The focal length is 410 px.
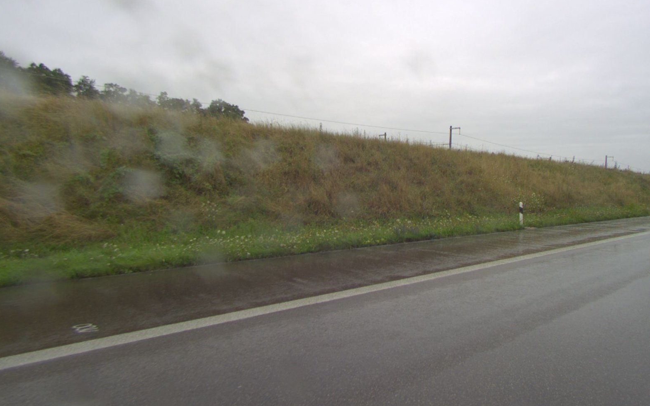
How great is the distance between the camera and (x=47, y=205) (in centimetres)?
1062

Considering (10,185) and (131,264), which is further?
(10,185)

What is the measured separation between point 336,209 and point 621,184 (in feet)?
122

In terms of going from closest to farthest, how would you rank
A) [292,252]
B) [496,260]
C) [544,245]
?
1. [496,260]
2. [292,252]
3. [544,245]

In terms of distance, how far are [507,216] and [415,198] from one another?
4.11m

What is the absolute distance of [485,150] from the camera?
99.5 feet

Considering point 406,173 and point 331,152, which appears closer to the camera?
point 331,152

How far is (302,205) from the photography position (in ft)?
48.6

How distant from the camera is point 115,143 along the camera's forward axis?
13.5 m

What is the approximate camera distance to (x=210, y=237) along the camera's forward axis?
37.6ft

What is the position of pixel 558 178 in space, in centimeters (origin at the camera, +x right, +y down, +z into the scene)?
(1835, -184, 3142)

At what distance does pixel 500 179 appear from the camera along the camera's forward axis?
2490cm

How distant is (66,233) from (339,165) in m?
11.1

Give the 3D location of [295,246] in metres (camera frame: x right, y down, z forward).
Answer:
(-0.69, 0.99, 9.83)

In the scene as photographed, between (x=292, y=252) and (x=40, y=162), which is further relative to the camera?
(x=40, y=162)

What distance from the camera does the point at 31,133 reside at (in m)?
12.6

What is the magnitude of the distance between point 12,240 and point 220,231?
180 inches

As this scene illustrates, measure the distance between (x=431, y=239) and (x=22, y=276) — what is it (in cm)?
1045

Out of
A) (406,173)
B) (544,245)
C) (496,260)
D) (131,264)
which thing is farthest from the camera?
(406,173)

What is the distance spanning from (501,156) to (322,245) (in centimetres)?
2402

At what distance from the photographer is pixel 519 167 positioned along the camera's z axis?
30.2 meters

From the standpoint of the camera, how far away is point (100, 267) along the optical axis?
24.6 feet

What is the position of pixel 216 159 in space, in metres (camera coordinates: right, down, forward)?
(-3.79, -1.48, 14.65)
